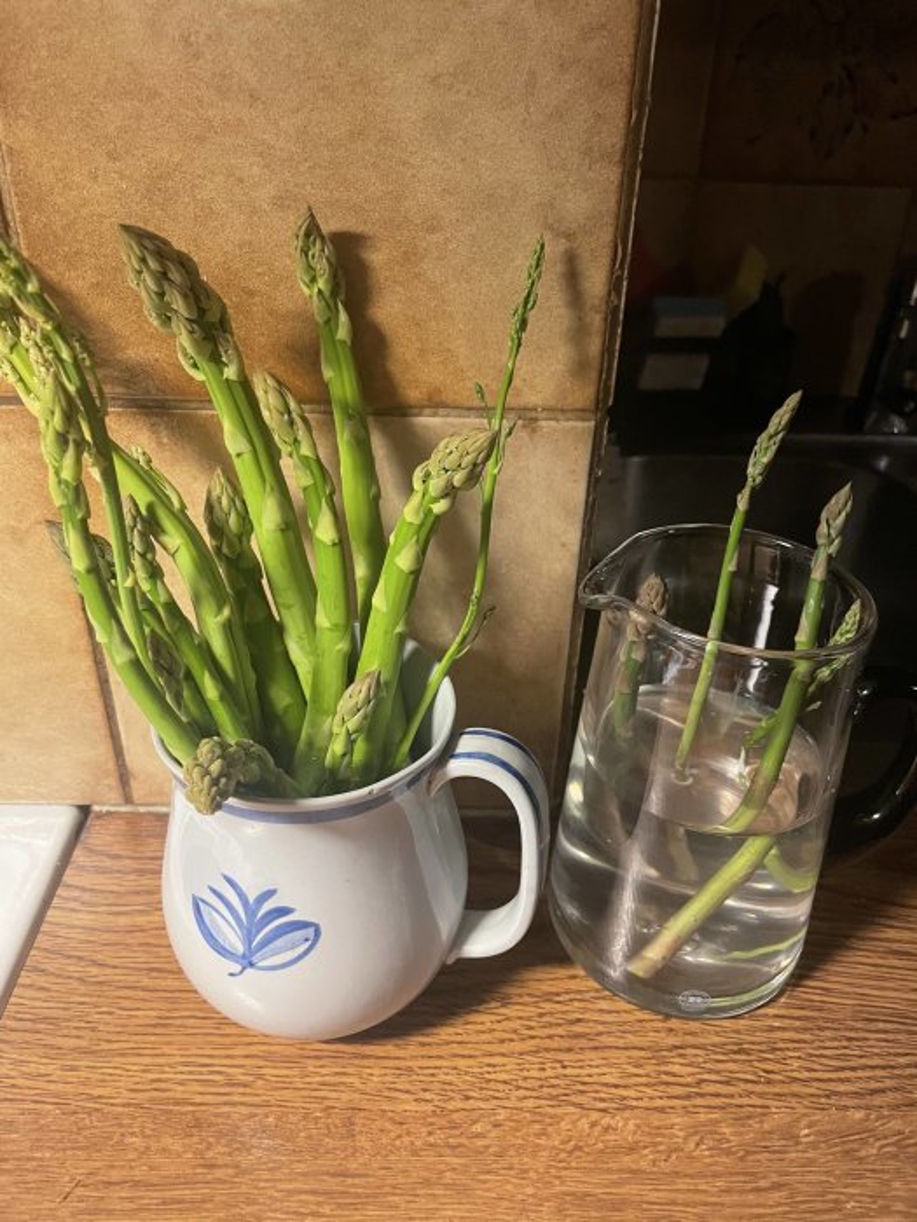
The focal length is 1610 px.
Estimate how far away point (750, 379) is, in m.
0.831
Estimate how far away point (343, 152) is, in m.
0.607
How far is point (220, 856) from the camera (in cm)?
61.1
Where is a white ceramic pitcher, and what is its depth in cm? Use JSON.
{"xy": [344, 889], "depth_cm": 61.0}
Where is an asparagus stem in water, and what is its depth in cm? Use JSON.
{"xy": [767, 763], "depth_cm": 63.6}
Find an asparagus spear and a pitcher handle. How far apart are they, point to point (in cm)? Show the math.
Asparagus spear: at (484, 510), depth ≈ 59.8 cm
Pitcher handle: at (531, 828), depth ≈ 63.5 cm
Gap across the image ≈ 12.4 cm
Depth gap = 63.5 - 59.8 = 3.7 cm
Total distance = √(gap across the image² + depth gap²) = √(12.4² + 3.7²) = 12.9 cm
